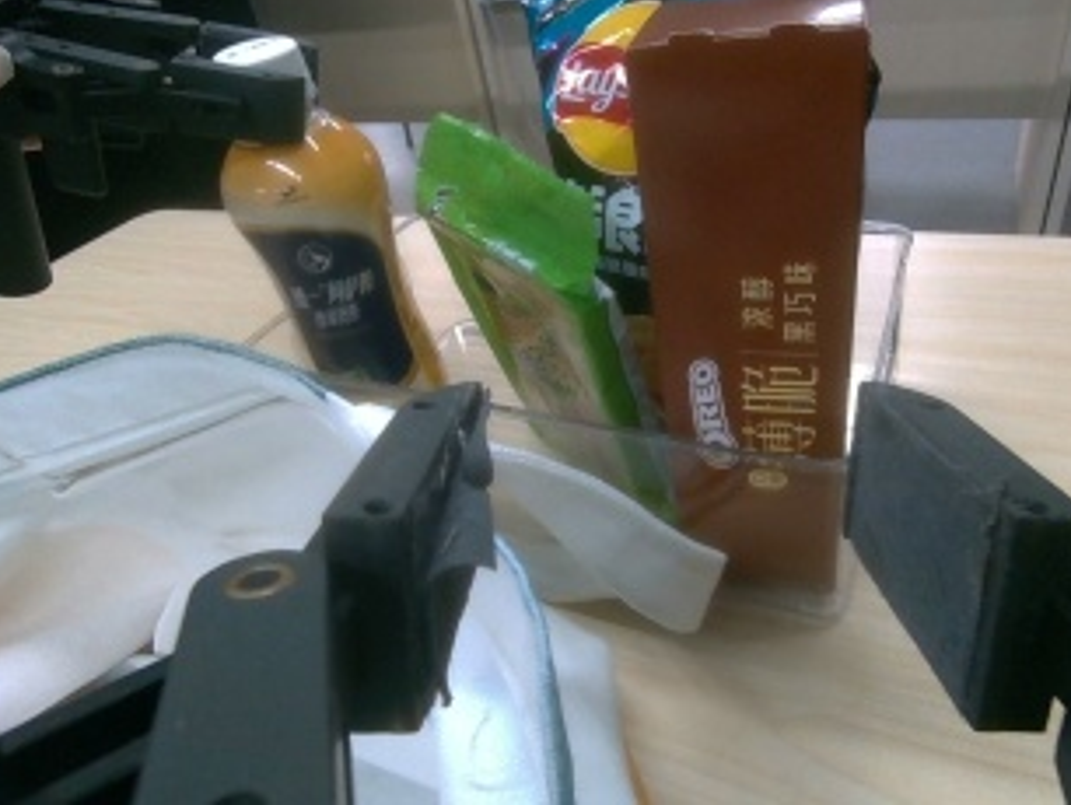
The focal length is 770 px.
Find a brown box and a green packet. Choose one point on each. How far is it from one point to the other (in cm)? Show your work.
Brown box: pixel (743, 64), depth ≈ 16.3 cm
Green packet: pixel (509, 218), depth ≈ 23.3 cm
Gap in the image plane ≈ 6.1 cm
Depth gap = 23.3 − 16.3 = 7.0 cm
Straight-line distance = √(gap in the image plane² + depth gap²) = √(6.1² + 7.0²) = 9.3 cm
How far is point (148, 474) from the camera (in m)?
0.25
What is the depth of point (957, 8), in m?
1.31
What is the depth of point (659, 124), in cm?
17.6
